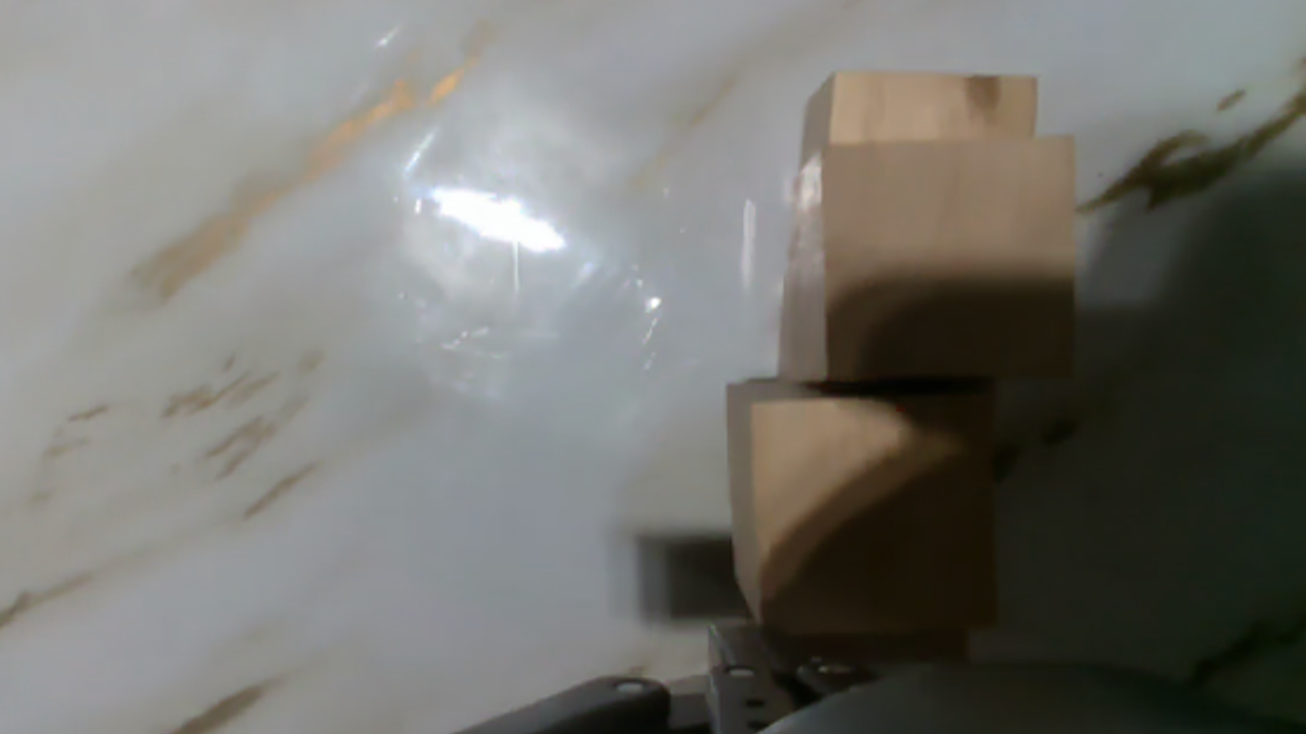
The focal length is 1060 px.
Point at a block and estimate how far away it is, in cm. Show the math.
Location: (864, 544)
Edges: (861, 396), (861, 634)
Span in the image = 634 - 396 = 238 px
Real span ≈ 5.0 cm
Distance from the camera = focal length · real span / span in the image = 1060 · 5.0 / 238 = 22.3 cm
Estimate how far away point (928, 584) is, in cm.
22.2
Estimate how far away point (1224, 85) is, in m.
0.298
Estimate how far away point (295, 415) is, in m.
0.329
